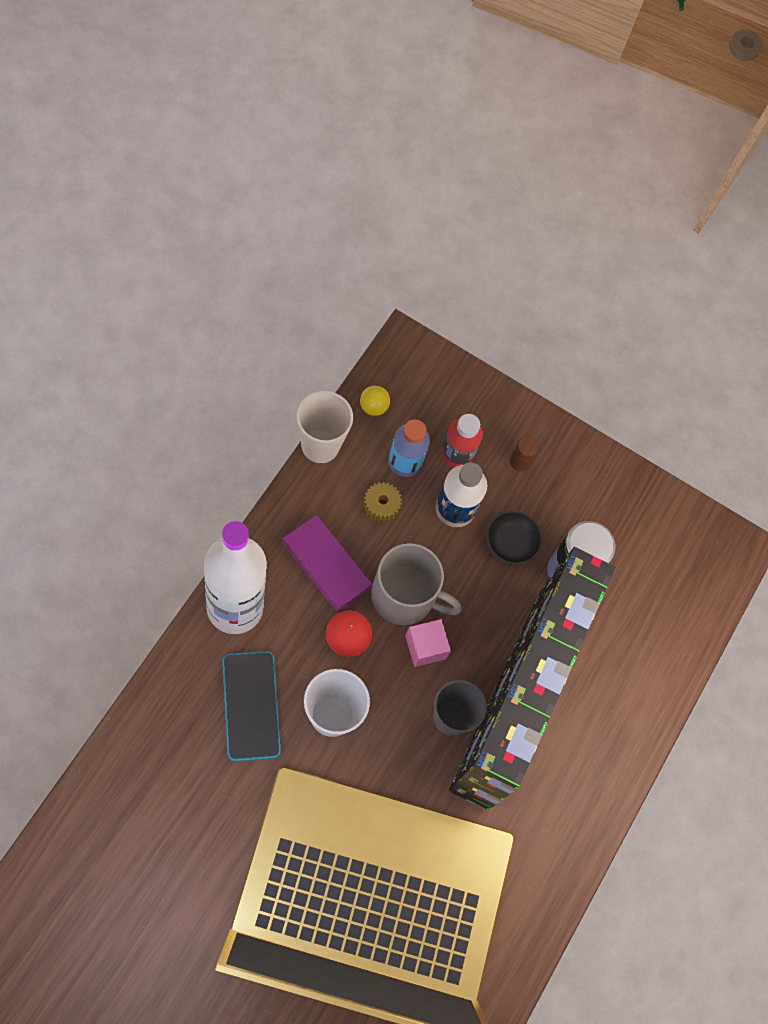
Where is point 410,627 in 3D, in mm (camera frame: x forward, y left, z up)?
(1758, -35, -153)

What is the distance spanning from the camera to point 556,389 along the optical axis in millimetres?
2661

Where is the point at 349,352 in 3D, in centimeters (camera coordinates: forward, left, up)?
(264.0, 6.9, 31.7)

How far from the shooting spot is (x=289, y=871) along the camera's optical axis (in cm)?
166.8

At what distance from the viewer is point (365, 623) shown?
5.746 feet

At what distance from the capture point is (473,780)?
1.616 m

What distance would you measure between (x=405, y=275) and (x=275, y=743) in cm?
127.7

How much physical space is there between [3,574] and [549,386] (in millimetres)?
1116

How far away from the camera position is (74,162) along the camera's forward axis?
2.723 meters

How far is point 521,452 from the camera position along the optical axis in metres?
1.849

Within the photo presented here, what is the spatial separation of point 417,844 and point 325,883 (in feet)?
0.417

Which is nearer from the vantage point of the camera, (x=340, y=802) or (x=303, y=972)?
(x=303, y=972)

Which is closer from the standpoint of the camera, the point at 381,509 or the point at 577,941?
the point at 381,509

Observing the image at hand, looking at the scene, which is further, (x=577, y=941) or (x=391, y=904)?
(x=577, y=941)

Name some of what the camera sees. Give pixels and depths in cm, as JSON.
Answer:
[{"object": "bottle", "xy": [235, 580], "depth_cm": 158.6}]

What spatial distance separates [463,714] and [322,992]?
0.442m

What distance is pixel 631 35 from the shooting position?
2976 mm

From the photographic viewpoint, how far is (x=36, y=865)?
1.650m
